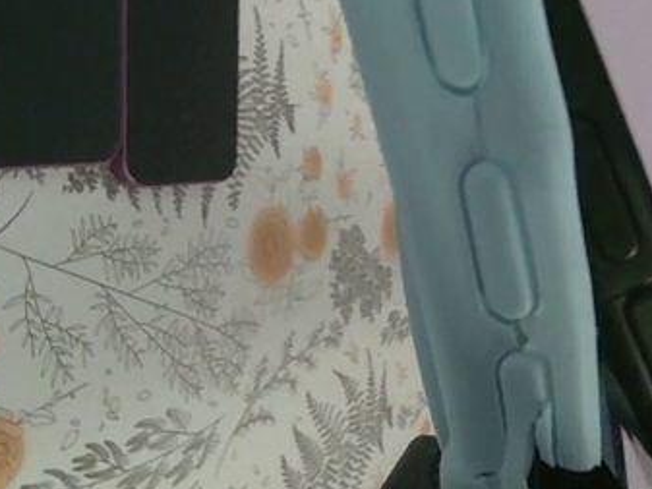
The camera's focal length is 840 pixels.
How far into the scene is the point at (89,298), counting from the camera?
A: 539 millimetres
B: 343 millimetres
B: 343 millimetres

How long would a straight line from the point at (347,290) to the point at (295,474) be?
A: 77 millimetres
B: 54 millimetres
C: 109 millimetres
C: 109 millimetres

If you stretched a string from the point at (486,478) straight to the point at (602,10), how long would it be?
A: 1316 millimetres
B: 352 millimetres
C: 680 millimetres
C: 680 millimetres

